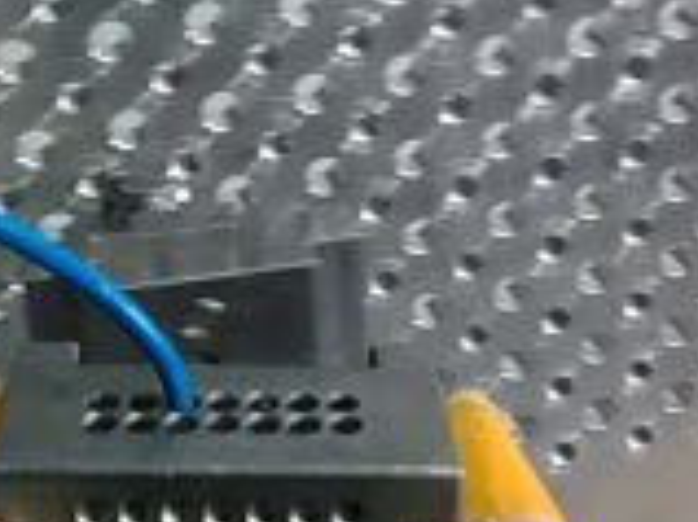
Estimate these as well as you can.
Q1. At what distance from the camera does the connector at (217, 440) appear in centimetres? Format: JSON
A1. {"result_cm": 11.5}

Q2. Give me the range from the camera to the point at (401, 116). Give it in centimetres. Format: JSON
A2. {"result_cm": 28.5}

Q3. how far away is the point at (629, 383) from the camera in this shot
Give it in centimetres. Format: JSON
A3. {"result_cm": 33.5}

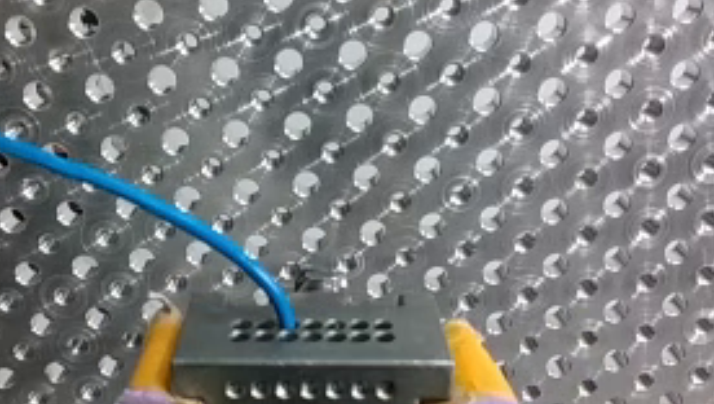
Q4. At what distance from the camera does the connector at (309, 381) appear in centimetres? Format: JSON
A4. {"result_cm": 12.3}

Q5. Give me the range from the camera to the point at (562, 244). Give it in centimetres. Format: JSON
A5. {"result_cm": 26.5}

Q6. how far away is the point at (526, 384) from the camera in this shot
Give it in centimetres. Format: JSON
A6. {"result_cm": 28.4}

